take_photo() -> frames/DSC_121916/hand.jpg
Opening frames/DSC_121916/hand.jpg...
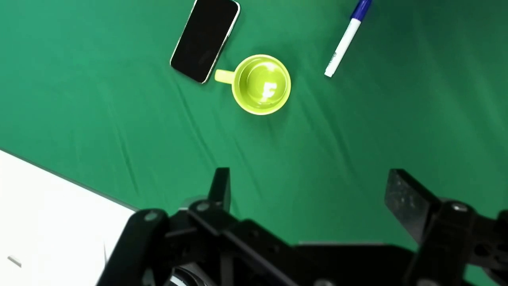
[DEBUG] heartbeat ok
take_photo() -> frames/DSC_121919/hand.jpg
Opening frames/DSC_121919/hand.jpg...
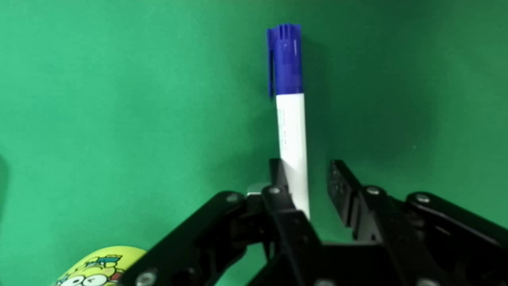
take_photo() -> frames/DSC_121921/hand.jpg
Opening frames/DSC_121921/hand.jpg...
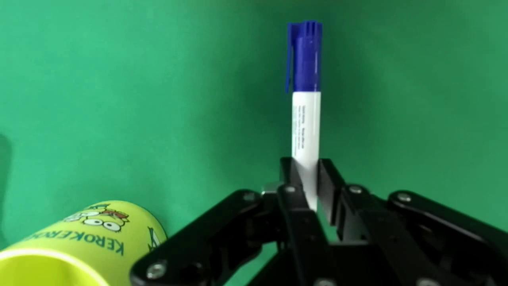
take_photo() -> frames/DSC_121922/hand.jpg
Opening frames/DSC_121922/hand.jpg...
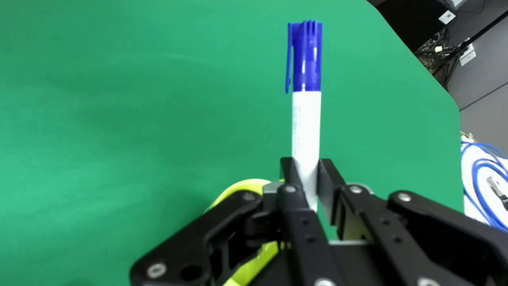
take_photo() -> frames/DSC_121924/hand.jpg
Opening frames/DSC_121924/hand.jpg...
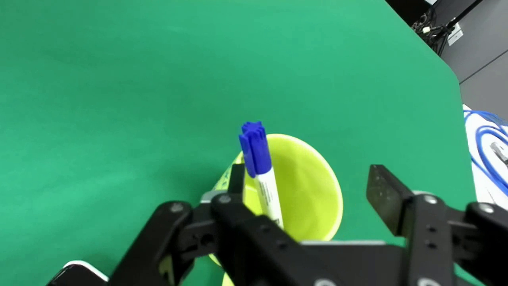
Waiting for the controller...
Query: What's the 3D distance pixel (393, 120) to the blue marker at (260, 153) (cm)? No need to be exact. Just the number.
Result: 39
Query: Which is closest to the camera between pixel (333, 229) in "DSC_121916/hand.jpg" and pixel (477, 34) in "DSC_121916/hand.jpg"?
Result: pixel (477, 34) in "DSC_121916/hand.jpg"
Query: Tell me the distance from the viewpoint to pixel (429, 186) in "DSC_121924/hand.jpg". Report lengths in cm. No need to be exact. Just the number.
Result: 42
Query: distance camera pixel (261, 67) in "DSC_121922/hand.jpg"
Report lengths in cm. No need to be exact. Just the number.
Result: 44
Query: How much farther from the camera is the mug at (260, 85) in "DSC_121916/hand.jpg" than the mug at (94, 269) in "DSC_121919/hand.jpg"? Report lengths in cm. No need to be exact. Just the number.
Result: 35
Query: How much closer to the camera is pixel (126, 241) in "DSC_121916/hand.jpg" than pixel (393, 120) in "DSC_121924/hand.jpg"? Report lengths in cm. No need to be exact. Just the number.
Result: 38
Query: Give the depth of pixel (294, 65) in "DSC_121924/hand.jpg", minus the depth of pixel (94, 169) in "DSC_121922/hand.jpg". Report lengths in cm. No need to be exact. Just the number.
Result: 16
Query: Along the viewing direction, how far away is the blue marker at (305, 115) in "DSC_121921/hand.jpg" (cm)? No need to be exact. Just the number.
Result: 16
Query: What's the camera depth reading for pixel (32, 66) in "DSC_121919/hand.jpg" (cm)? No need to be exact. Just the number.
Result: 17
